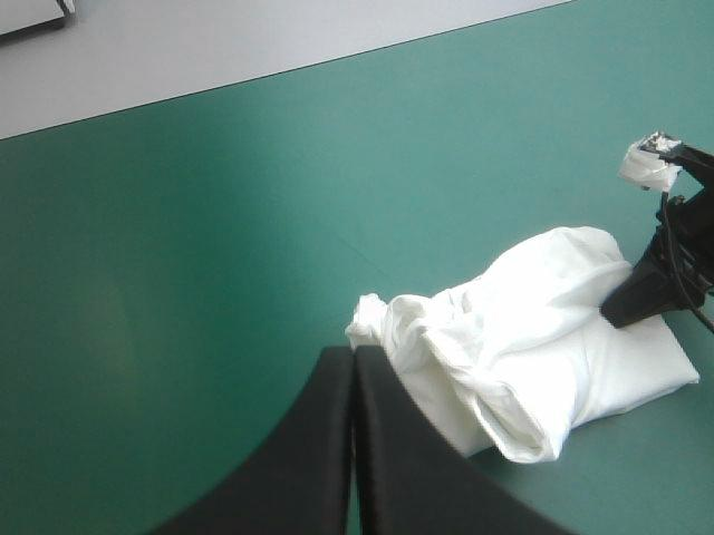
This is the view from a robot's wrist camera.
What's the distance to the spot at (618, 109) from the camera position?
Roughly 60.0 centimeters from the viewpoint.
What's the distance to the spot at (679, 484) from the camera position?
Roughly 41.3 centimeters from the viewpoint.
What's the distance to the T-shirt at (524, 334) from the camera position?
Roughly 43.4 centimeters from the viewpoint.
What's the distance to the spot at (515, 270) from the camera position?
Roughly 47.7 centimeters from the viewpoint.
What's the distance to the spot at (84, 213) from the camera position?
Roughly 57.7 centimeters from the viewpoint.
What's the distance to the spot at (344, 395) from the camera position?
Roughly 9.4 centimeters from the viewpoint.
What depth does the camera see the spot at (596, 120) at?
I'd estimate 59.5 centimeters.
